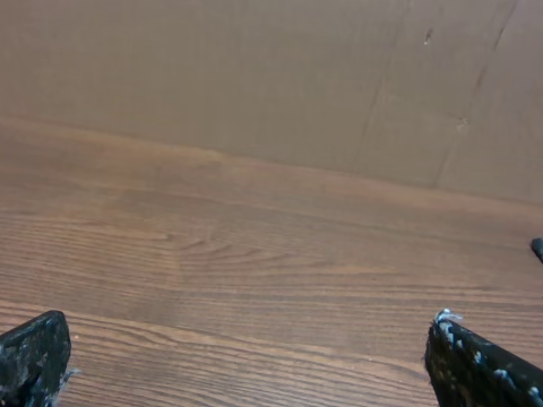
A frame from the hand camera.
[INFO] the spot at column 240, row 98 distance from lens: 579 mm
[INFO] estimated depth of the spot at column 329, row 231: 462 mm
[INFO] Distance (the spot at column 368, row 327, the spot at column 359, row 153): 352 mm
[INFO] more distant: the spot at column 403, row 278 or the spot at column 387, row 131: the spot at column 387, row 131
